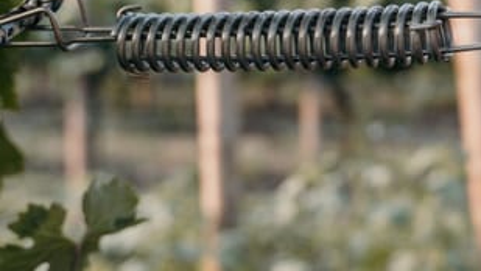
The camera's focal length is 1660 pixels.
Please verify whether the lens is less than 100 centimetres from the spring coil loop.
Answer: Yep
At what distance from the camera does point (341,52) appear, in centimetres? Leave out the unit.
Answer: 73.3
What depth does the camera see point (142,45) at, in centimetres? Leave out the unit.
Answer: 75.8
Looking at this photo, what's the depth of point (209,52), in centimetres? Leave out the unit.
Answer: 74.9
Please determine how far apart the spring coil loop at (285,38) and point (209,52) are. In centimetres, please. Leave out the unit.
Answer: 3.8
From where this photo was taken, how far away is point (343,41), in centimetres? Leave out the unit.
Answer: 73.3
